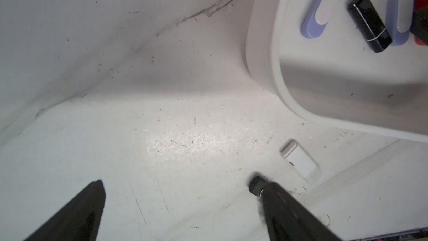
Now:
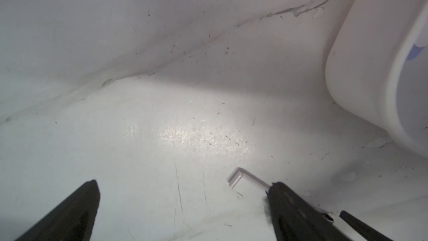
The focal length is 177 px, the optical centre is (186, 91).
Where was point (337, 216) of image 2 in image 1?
[296, 194]
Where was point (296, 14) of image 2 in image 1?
[209, 15]
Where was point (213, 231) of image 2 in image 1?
[181, 237]
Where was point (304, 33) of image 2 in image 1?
[221, 30]
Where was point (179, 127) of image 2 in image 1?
[124, 141]
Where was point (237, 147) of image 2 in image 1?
[185, 148]
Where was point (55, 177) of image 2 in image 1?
[5, 220]
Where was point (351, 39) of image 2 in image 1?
[253, 29]
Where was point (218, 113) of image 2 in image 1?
[158, 120]
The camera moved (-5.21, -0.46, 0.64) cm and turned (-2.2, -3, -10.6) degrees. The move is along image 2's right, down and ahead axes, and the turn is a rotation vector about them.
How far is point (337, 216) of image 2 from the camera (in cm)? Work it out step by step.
Same point in image 1: (296, 194)
Lens distortion: small, but non-square pixels can throw off triangulation
Depth ≈ 19.9 cm
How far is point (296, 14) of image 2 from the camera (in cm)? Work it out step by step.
Same point in image 1: (209, 15)
Lens distortion: small, but non-square pixels can throw off triangulation
Depth ≈ 15.0 cm
